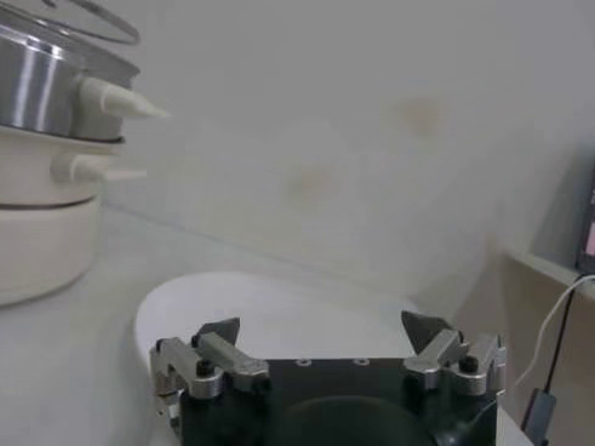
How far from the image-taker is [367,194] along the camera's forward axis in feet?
2.351

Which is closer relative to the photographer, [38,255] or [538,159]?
[38,255]

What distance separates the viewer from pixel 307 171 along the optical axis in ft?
2.296

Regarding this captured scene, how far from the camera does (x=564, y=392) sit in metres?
0.814

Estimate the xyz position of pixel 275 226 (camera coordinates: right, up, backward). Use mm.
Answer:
(-38, -6, -713)

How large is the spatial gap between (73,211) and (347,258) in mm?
487

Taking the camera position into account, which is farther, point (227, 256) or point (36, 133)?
point (227, 256)

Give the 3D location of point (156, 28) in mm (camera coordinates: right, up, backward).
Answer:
(-224, 310, -643)

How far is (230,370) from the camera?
14.9 centimetres

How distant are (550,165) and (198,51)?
2.173ft

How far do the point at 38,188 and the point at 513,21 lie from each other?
2.455 feet

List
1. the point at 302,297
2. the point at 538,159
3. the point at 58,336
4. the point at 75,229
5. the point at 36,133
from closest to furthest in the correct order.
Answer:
the point at 36,133 < the point at 58,336 < the point at 75,229 < the point at 302,297 < the point at 538,159

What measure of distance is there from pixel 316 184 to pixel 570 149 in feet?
1.578

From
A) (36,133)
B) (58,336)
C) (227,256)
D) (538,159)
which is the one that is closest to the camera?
(36,133)

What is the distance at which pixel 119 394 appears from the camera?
0.918 ft

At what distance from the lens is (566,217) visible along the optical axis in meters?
0.758

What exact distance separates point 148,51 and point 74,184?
39.8 cm

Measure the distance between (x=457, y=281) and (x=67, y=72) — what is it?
27.89 inches

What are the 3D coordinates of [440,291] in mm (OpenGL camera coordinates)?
(278, -133, -767)

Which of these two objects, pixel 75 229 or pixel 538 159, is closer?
pixel 75 229

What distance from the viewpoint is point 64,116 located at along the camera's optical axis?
1.003ft

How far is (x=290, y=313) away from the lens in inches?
19.16

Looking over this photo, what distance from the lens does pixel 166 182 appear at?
0.683 meters
